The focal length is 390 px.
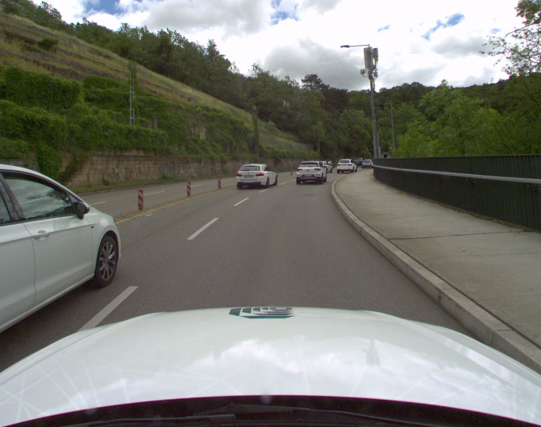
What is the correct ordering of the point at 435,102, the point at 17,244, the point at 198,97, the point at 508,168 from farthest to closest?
the point at 198,97
the point at 435,102
the point at 508,168
the point at 17,244

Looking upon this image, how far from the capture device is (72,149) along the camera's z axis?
2070cm

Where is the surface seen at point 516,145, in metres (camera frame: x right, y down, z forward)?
(5.99, -1.68, 9.58)

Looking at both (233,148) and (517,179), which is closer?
(517,179)

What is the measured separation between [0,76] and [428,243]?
25.6 meters

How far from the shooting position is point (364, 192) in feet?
51.6

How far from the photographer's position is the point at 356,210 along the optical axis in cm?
1069

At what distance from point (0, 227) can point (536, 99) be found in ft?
43.3

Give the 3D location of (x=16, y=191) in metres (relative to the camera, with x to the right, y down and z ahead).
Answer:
(-2.34, -0.20, 3.47)

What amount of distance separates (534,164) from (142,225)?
8186 millimetres

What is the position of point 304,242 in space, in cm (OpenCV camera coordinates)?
(62, 52, 748)

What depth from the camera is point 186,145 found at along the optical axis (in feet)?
121

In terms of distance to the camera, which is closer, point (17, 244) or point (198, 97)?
point (17, 244)

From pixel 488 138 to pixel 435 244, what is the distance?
18.9 feet

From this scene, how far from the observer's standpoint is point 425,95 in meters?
14.6

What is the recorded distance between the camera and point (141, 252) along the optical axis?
22.0ft

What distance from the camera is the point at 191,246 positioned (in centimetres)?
712

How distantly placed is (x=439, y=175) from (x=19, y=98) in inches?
827

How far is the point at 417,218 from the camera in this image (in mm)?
8575

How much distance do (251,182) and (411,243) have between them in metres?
15.6

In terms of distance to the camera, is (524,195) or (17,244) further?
(524,195)

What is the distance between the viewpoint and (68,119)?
73.6 ft

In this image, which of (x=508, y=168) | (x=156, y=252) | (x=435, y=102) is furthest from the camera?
(x=435, y=102)
